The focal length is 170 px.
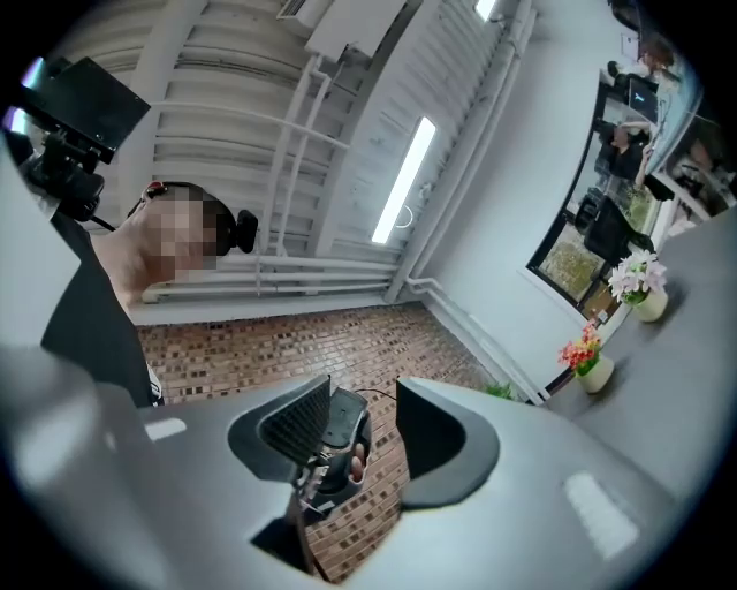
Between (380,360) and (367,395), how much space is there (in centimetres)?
41.8

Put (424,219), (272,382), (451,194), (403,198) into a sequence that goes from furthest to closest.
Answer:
(424,219)
(451,194)
(403,198)
(272,382)

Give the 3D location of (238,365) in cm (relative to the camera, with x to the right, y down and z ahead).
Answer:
(-96.1, 55.7, 107.7)

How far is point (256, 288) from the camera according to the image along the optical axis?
4.754 feet

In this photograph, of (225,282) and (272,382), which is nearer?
(272,382)

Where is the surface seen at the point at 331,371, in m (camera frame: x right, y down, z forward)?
(-0.304, 0.673, 1.374)

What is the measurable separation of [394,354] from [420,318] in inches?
38.77

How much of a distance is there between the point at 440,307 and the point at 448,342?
24.66 inches

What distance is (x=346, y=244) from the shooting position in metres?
2.26

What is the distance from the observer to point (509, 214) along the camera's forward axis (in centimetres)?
182.0

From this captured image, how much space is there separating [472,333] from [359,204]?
221.3 centimetres

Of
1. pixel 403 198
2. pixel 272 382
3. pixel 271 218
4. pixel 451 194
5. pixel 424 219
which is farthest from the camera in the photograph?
pixel 424 219

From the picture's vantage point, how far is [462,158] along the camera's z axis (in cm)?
167.4

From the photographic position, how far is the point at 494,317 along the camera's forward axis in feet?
6.71

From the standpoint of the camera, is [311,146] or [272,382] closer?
[272,382]

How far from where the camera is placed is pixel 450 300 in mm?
2371

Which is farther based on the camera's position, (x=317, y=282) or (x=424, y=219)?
(x=424, y=219)

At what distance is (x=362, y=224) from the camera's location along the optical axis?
7.116ft

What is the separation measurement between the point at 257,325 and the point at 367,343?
109.9cm

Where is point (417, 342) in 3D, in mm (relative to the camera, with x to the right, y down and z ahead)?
(629, 643, 2091)

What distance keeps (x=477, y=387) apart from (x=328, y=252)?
2391 mm

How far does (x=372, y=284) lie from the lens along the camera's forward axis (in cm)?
235.8

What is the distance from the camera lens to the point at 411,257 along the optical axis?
227.1 centimetres
